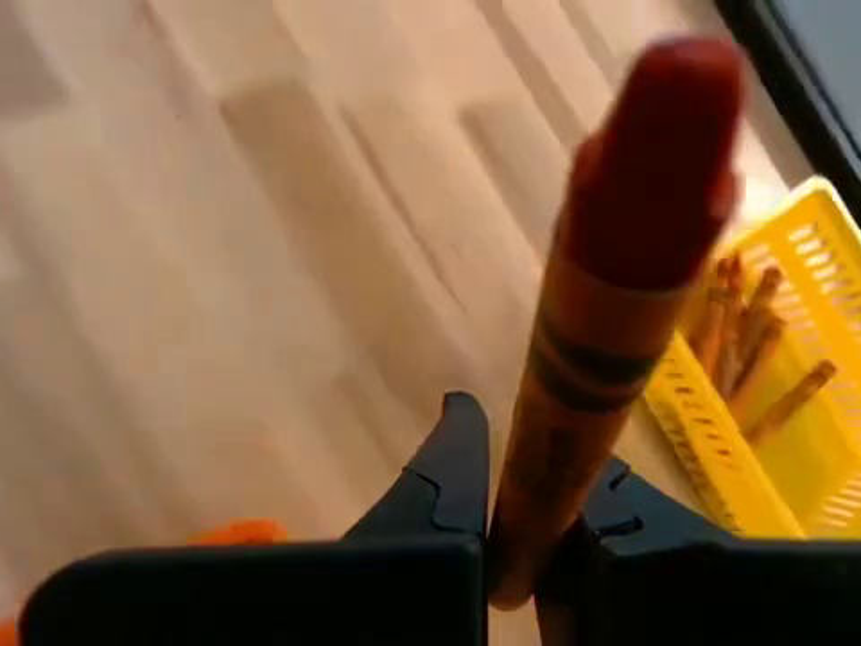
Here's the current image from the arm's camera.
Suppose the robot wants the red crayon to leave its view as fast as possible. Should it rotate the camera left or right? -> Left
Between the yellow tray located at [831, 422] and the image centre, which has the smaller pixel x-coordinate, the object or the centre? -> The centre
